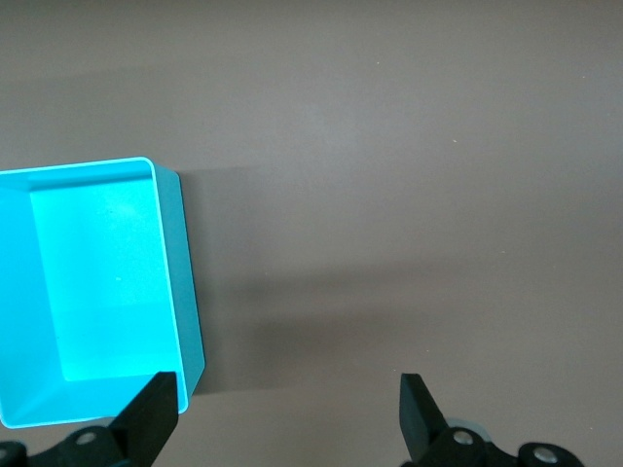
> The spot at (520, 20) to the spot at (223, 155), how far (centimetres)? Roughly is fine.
Approx. 44 cm
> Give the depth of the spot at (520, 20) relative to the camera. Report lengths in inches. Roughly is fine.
Approx. 20 in
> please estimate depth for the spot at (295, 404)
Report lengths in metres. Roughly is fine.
Approx. 0.58 m
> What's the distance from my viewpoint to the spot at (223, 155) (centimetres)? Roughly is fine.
Approx. 53 cm
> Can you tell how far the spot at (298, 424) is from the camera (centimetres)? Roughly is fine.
Approx. 58 cm
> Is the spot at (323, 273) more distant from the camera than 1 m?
No
